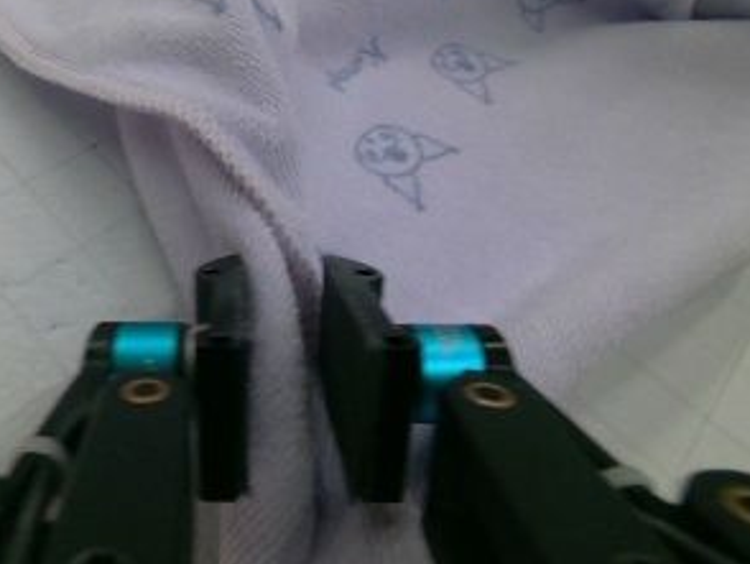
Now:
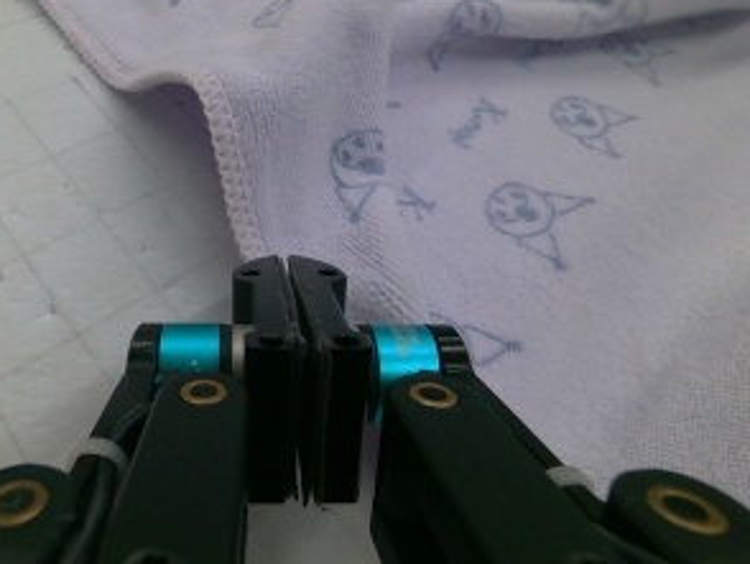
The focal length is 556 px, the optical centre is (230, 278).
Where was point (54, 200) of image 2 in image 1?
out of view
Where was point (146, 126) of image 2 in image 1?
[56, 177]
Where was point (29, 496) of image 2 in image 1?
on the gripper
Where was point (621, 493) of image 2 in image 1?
on the gripper
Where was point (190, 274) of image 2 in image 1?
hidden
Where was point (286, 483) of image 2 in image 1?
on the gripper
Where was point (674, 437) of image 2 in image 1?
hidden
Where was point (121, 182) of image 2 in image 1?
[27, 247]
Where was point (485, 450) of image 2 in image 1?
on the gripper
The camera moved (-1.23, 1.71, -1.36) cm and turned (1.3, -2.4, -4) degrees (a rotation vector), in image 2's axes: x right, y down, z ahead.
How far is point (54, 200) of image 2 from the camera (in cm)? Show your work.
In image 1: out of view, so can't triangulate
Estimated depth: about 13.4 cm
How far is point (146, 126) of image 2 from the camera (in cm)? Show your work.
In image 1: (56, 177)
Lens distortion: small
Without the rotation = (56, 177) rotated by (-1.3, 2.4, 4) degrees = (89, 180)
Shift in x = 89 - 146 = -57 px
Pixels from centre = 89 - 230 = -141 px
Depth = (focal length * move right - pixels from centre * move ahead) / shift = (556 * (-1.23) - (-141) * (-1.36)) / (-57) = (-683.88 - 191.76) / (-57) = -875.64 / (-57) = 15.4 cm
